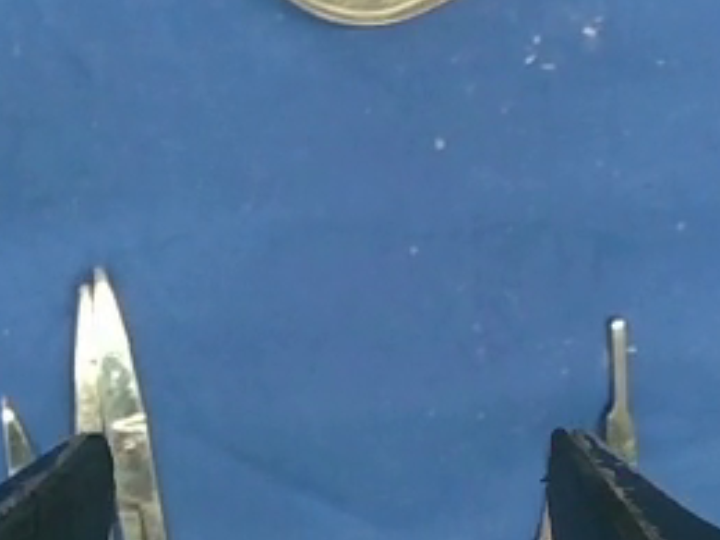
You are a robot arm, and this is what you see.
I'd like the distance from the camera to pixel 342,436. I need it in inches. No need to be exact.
Roughly 12 in.
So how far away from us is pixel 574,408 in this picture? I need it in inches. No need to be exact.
12 in or so.
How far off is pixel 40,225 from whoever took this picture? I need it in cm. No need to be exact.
I'd estimate 27 cm.
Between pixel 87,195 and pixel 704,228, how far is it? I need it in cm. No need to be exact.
My estimate is 18 cm.
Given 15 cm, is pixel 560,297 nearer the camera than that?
No.
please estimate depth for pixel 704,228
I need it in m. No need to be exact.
Close to 0.32 m.
